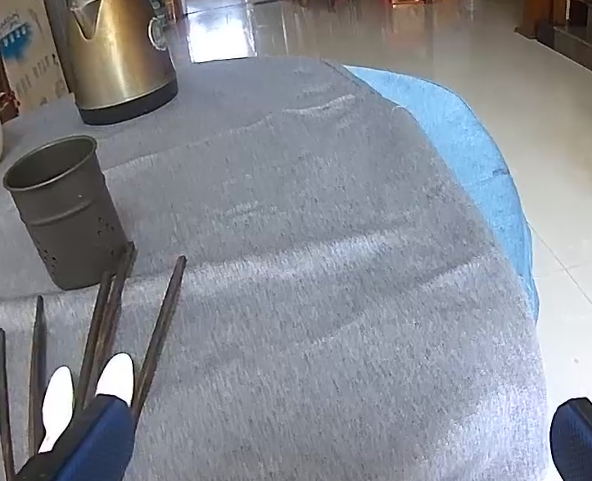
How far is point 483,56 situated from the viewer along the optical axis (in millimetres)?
2484

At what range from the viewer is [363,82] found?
648 mm

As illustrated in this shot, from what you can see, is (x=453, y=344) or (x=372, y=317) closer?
(x=453, y=344)

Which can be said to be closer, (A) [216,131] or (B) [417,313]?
(B) [417,313]

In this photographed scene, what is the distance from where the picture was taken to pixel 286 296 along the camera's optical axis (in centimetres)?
34.8

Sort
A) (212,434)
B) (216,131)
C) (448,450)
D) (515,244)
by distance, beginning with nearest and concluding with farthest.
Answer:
1. (448,450)
2. (212,434)
3. (515,244)
4. (216,131)

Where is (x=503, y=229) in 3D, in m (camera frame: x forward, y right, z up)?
(0.372, 0.162, 0.009)

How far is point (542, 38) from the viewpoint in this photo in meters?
2.65

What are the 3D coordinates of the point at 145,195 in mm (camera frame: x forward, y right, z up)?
(489, -151, 46)

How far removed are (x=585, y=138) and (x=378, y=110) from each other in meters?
1.53

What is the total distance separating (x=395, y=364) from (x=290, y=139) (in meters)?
0.32

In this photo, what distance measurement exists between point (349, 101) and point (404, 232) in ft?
0.89

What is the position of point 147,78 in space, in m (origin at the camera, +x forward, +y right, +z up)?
(0.655, -0.208, 0.224)

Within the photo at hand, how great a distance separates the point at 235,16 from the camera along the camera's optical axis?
3793 mm

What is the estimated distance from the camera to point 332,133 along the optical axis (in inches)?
21.21

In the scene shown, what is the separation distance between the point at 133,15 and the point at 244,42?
270.6 cm

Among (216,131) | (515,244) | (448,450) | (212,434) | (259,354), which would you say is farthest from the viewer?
(216,131)

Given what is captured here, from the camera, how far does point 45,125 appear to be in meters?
0.72

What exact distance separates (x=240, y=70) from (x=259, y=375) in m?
0.59

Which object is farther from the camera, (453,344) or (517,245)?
(517,245)

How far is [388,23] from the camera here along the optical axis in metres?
3.17

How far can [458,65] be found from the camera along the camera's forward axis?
7.823ft

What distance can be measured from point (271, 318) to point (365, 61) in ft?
8.03
